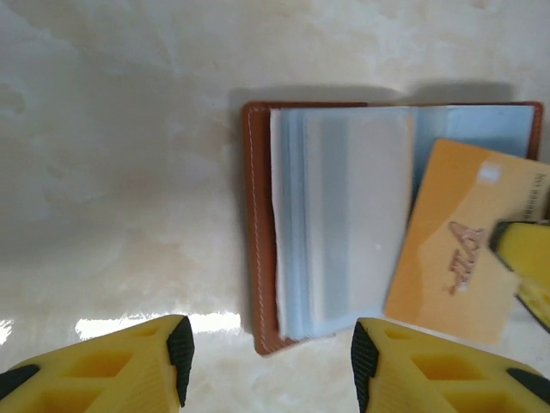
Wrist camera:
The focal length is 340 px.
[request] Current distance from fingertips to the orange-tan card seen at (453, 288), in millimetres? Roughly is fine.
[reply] 103
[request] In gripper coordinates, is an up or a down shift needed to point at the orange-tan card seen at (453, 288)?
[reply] down
